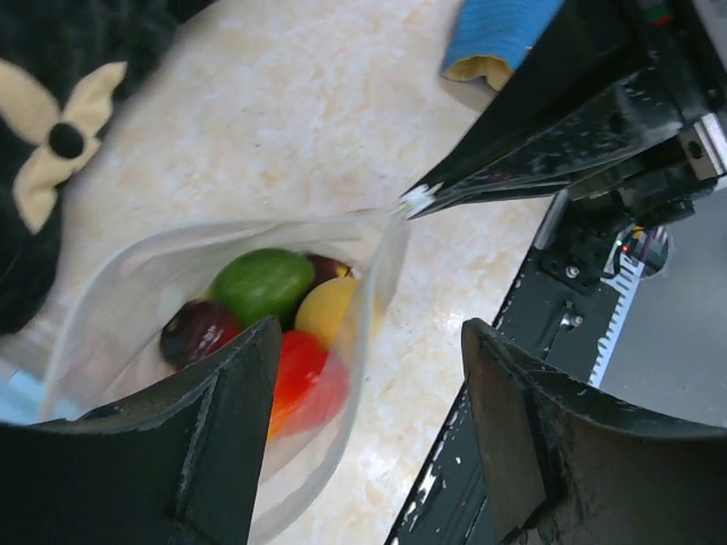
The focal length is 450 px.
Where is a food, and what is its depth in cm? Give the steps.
Position in the image: (202, 326)
Endpoints: (160, 350), (229, 311)
Apparent size = sqrt((229 - 160)**2 + (350 - 311)**2) = 79 px
Actual size ~ 4.7 cm
Depth = focal length * actual size / apparent size = 450 * 4.7 / 79 = 26.8 cm
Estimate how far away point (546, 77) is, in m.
0.149
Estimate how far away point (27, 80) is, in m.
0.313
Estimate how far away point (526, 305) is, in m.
0.472
